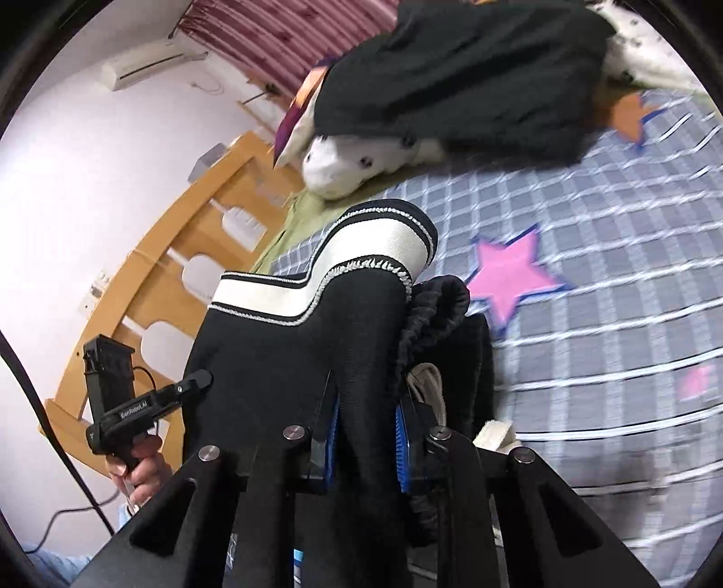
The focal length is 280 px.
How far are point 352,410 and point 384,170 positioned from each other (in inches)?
19.87

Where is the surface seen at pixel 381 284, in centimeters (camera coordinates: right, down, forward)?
(0.6, -1.0, 12.0)

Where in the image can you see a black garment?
(475,73)

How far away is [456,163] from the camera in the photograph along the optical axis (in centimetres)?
38.7

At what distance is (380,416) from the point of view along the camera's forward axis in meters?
0.097

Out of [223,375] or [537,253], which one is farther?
[223,375]

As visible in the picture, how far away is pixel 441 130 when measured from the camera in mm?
302

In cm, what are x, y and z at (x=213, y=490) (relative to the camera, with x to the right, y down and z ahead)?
(-3.9, 4.6, 5.2)

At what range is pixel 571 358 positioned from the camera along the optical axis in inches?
6.17

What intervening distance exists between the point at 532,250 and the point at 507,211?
71mm

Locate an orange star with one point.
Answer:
(630, 120)

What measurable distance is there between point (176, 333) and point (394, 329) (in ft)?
2.524

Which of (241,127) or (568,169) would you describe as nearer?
(568,169)

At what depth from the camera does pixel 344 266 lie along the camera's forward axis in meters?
0.130

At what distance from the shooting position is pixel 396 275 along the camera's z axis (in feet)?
0.397

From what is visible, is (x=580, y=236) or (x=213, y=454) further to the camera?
(x=580, y=236)

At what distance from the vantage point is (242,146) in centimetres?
91.6

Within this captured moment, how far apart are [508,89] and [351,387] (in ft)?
1.178

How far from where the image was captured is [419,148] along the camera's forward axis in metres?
0.433
